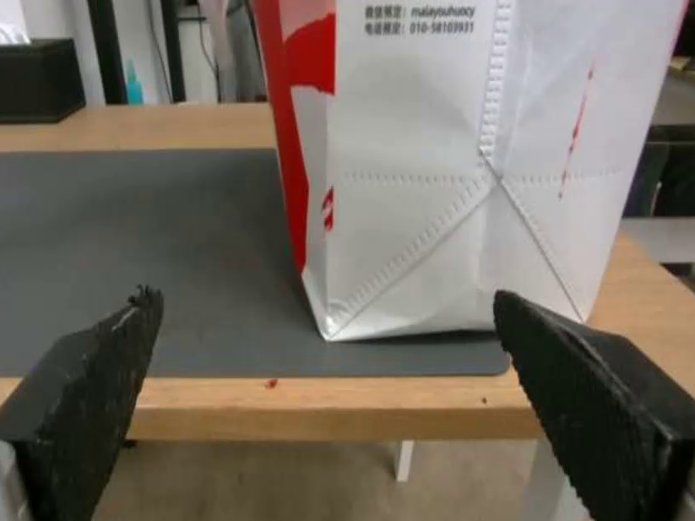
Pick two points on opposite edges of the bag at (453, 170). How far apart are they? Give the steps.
Real span: about 23.0 cm
Edge pixels: (281, 170), (635, 170)
Span in the image = 635 - 281 = 354 px
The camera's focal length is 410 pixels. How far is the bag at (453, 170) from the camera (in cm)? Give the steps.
Depth = focal length * real span / span in the image = 410 * 23.0 / 354 = 26.6 cm
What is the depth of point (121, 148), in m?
0.62
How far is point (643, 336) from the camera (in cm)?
31.2
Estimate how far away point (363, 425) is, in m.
0.27
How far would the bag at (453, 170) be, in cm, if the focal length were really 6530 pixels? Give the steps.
Depth = focal length * real span / span in the image = 6530 * 23.0 / 354 = 424.3 cm
